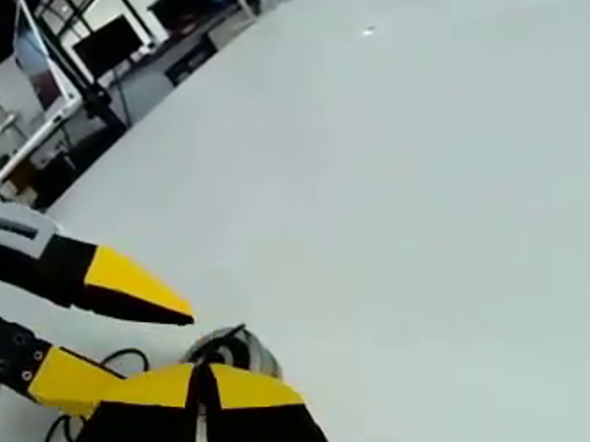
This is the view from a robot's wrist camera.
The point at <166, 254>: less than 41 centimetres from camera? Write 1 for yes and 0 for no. 1
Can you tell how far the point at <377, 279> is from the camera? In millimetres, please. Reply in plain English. The camera sees the point at <377, 279> at a depth of 164 millimetres.
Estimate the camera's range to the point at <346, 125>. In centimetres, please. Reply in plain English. In this image, the depth of the point at <346, 125> is roughly 28 centimetres.
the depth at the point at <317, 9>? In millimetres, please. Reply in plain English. The point at <317, 9> sits 687 millimetres from the camera.
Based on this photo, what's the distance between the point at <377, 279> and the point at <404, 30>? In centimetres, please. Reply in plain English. The real-world distance between the point at <377, 279> and the point at <404, 30> is approximately 33 centimetres.
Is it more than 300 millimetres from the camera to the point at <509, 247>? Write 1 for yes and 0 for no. 0
